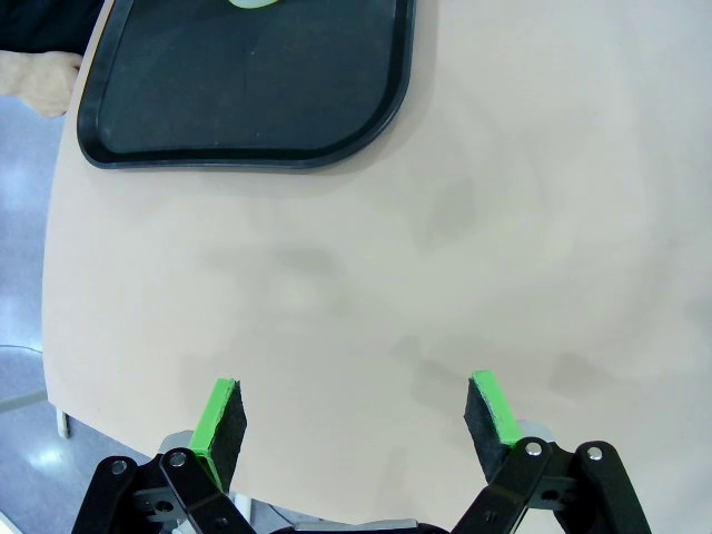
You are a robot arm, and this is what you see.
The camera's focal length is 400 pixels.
<question>Estimate how far from the lens the black tray at (246, 100) is.</question>
<answer>23.5 cm.</answer>
<question>30 cm — is the tan worktop at (445, 223) closer than that to the camera? (yes/no)</question>
<answer>Yes.</answer>
